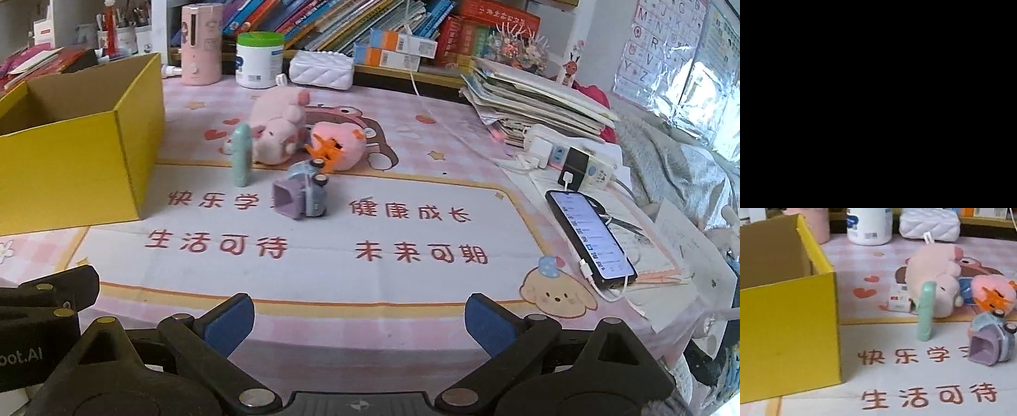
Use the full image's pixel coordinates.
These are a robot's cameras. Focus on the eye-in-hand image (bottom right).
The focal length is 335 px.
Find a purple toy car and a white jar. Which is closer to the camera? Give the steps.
Purple toy car: at (992, 343), depth ≈ 33.5 cm
White jar: at (869, 217), depth ≈ 61.0 cm
Depths: 33.5 < 61.0
Answer: purple toy car
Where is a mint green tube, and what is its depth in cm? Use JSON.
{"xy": [926, 312], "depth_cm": 36.7}
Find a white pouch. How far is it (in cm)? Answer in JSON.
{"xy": [929, 224], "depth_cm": 64.1}
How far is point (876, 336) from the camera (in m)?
0.400
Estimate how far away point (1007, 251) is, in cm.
65.0
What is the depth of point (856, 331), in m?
0.410
